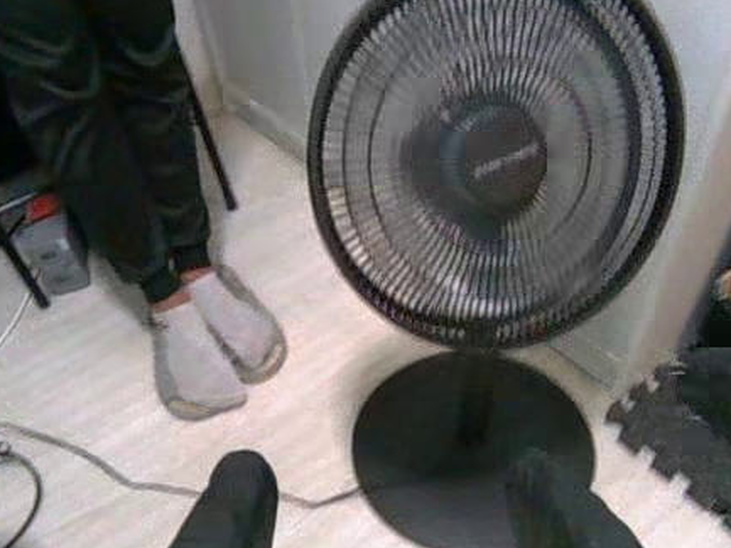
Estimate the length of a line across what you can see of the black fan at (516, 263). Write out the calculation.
Real size ~ 26.7 cm
Edge pixels: (338, 263), (640, 263)
Size in pixels = 640 - 338 = 302 px
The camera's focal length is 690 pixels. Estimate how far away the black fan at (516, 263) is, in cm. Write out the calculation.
Distance = focal length * real size / size in pixels = 690 * 26.7 / 302 = 61.0 cm
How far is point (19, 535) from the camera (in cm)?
91.8
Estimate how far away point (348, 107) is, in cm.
53.6
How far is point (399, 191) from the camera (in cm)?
57.4
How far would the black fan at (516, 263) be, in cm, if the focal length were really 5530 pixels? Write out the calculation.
Distance = focal length * real size / size in pixels = 5530 * 26.7 / 302 = 488.9 cm
